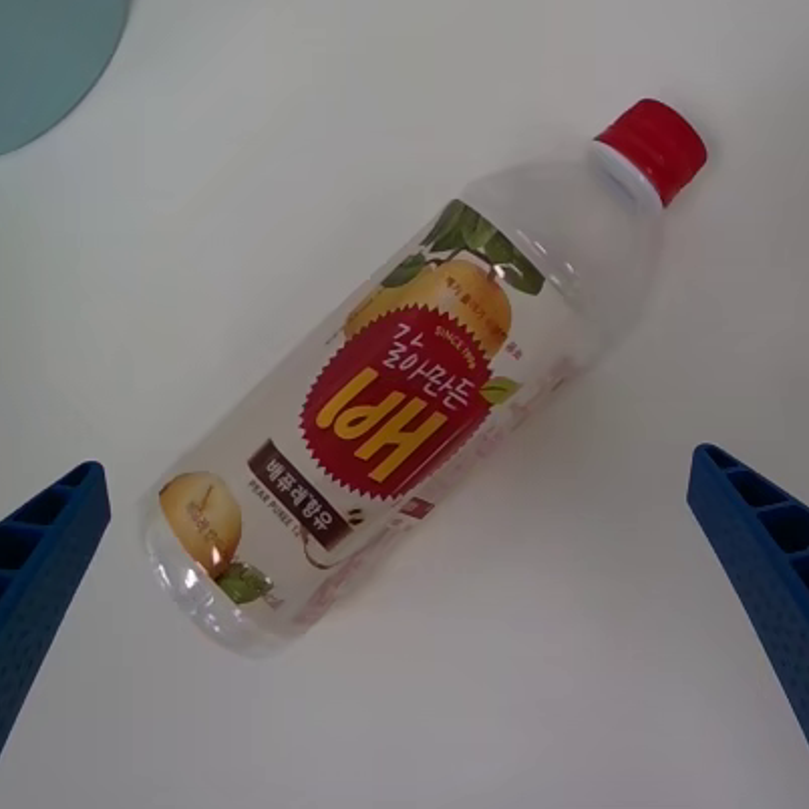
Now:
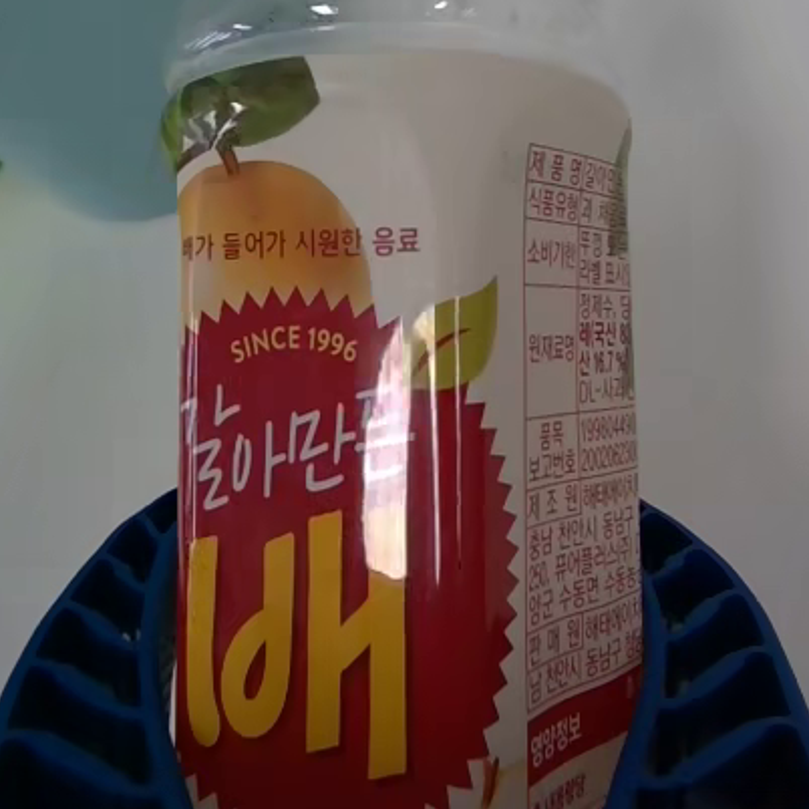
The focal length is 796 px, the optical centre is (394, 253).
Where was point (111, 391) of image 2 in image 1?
out of view
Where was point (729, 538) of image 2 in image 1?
hidden
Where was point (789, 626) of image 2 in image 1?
hidden
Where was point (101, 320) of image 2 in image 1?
out of view
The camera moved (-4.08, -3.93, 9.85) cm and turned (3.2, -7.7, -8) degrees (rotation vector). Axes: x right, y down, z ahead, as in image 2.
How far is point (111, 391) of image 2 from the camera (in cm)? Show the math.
Match in image 1: out of view, so can't triangulate
Depth ≈ 29.7 cm
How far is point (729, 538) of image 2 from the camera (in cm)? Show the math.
Match in image 1: hidden, so can't triangulate
Depth ≈ 19.9 cm
